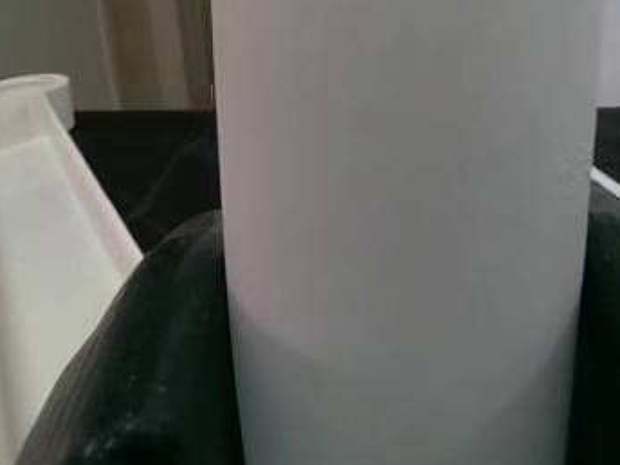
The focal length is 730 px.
The camera is separated from pixel column 152, row 395 by 0.06 m.
The segment joining pixel column 574, row 51 and pixel column 431, row 372 has a length of 0.03 m.
Relative to the camera, pixel column 220, row 2 sits at a depth of 0.06 m.
